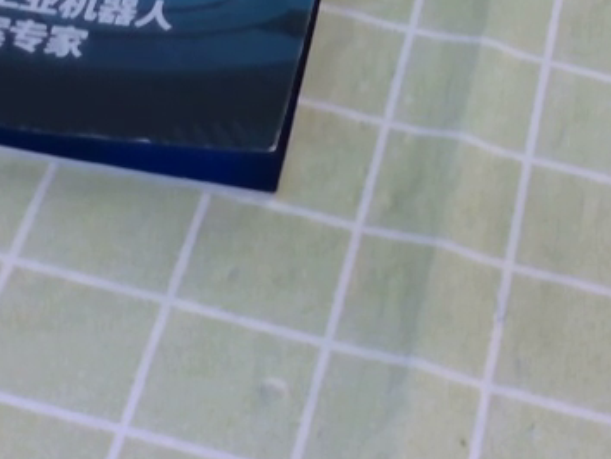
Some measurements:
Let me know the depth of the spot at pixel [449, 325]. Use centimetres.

30.6 cm.

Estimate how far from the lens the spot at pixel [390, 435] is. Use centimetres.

28.9 cm.

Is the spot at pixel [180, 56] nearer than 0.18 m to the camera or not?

No.

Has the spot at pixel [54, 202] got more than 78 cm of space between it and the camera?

No.

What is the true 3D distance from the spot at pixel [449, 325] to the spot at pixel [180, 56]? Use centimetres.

11.8 cm.

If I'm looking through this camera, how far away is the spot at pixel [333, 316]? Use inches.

12.0 in.

